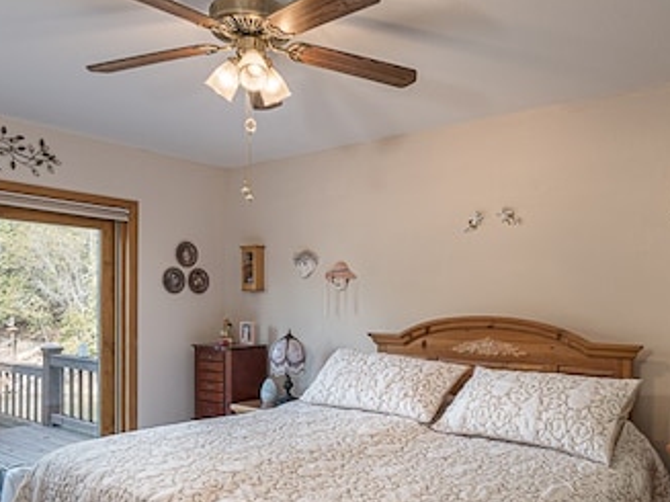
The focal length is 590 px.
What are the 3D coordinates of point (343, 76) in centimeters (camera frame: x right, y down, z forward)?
(5, -82, 296)

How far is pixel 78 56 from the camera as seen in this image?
9.27 feet

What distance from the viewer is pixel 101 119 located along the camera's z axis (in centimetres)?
377

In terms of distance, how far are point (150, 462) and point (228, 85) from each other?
1.41 metres

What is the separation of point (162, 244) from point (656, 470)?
11.7 ft

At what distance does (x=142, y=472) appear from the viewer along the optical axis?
2.09m

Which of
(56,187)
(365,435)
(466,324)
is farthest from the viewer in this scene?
(56,187)

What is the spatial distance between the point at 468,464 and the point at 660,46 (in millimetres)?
1910

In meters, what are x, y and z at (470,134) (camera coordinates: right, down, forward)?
(0.83, -0.69, 3.57)

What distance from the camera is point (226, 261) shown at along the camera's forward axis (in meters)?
4.92

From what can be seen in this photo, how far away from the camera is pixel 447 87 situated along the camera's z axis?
303 centimetres

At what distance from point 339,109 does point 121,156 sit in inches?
68.9

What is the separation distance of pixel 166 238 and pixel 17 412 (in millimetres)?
1535

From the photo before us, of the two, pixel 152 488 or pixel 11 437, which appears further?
pixel 11 437

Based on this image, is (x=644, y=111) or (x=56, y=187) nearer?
(x=644, y=111)

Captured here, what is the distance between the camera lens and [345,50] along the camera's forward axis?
263 centimetres

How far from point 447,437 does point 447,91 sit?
1.75m

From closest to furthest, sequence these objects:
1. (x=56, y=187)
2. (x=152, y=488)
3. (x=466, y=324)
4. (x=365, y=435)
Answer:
(x=152, y=488), (x=365, y=435), (x=466, y=324), (x=56, y=187)

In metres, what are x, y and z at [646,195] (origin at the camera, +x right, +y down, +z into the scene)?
(1.58, -0.27, 2.88)

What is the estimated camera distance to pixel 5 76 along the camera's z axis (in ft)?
10.2

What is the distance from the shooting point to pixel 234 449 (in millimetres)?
2411

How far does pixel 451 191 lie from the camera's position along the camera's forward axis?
363cm

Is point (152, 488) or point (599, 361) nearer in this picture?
point (152, 488)
